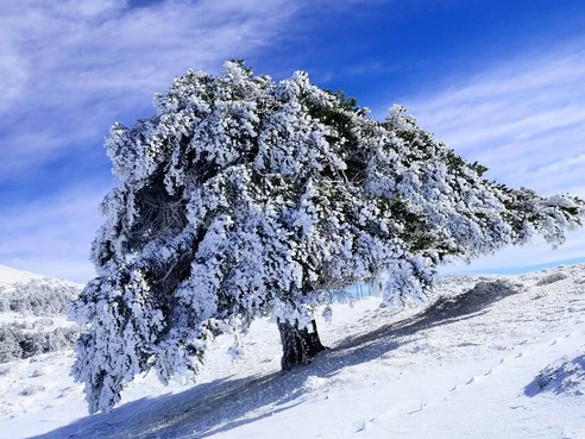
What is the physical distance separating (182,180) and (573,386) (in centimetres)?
973

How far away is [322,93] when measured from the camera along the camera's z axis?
13797 millimetres

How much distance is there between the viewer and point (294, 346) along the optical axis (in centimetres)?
1288

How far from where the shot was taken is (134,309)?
10523 mm

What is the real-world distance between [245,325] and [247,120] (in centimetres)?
481

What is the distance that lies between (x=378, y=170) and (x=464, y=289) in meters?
7.69

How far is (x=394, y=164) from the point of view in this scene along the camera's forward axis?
13140 mm

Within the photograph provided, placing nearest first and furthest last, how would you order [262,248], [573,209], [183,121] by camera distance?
[262,248]
[183,121]
[573,209]

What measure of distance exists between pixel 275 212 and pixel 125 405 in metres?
8.75

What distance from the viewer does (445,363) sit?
854cm

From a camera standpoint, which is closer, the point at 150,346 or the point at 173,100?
the point at 150,346

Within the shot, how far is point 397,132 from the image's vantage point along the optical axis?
1418cm

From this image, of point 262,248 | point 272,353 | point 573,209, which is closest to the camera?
point 262,248

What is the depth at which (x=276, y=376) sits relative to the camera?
41.1 ft

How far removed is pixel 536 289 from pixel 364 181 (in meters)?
5.78

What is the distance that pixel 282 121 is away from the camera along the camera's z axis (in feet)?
40.8

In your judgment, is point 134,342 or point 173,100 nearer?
point 134,342

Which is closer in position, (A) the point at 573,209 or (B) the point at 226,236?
(B) the point at 226,236

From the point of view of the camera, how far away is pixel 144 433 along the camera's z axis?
11557mm

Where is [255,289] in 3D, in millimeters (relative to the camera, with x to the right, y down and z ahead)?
(-772, 1444, 10721)

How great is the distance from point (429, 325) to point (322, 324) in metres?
10.5

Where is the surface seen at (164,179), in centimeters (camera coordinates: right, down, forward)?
(-314, -100, 1276)

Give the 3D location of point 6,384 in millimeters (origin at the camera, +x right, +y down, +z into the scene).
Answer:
(-11566, 6681, 21003)
